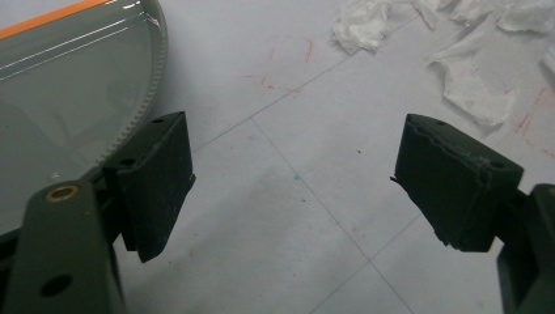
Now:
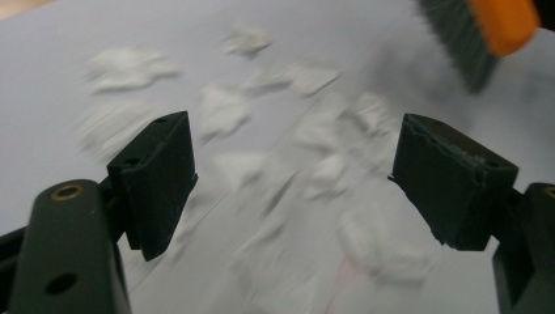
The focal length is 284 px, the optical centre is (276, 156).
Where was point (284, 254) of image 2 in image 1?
[480, 71]
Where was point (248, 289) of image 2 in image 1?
[443, 88]
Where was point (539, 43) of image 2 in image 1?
out of view
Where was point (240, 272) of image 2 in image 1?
[435, 75]
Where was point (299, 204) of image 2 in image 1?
[496, 36]
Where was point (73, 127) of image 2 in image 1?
out of view
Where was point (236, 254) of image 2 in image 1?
[430, 61]
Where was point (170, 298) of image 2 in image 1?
[370, 79]
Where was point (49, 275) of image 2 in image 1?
on the gripper
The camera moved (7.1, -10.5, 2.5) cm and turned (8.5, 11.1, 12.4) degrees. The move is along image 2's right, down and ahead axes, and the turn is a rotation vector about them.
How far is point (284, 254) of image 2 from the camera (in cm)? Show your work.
In image 1: (480, 71)
Lens distortion: small
Without the rotation = (480, 71) rotated by (-8.5, -11.1, -12.4) degrees = (386, 91)
Shift in y = 91 - 254 = -163 px
Pixels from centre = 91 - 156 = -65 px
Depth = (focal length × move down - pixels from centre × move ahead) / shift = (284 × (-10.5) - (-65) × 2.5) / (-163) = (-2982 - (-162.5)) / (-163) = -2819.5 / (-163) = 17.3 cm
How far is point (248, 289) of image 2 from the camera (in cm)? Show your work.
In image 1: (443, 88)
Lens distortion: small
Without the rotation = (443, 88) rotated by (-8.5, -11.1, -12.4) degrees = (361, 110)
Shift in y = 110 - 289 = -179 px
Pixels from centre = 110 - 156 = -46 px
Depth = (focal length × move down - pixels from centre × move ahead) / shift = (284 × (-10.5) - (-46) × 2.5) / (-179) = (-2982 - (-115)) / (-179) = -2867 / (-179) = 16.0 cm
